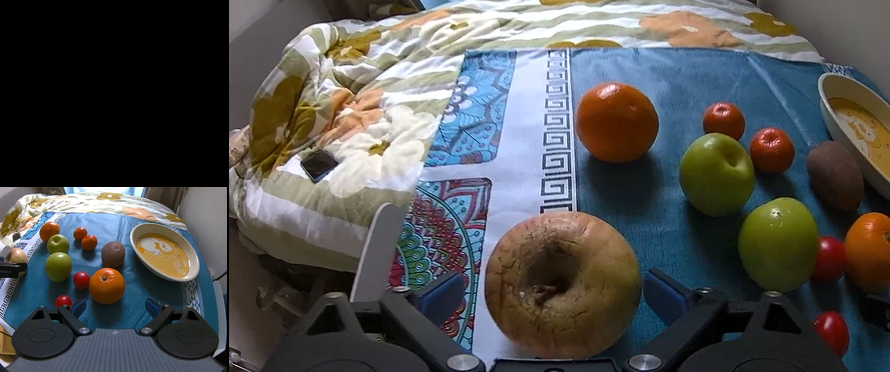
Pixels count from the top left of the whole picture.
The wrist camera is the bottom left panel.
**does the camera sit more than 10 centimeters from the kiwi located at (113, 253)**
Yes.

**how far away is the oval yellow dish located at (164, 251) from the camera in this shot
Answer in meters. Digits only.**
0.263

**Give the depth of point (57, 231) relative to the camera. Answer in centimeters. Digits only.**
24.3

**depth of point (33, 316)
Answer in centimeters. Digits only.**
6.3

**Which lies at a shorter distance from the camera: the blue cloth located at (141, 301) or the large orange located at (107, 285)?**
large orange

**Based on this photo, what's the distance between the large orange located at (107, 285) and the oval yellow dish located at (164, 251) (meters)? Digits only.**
0.201

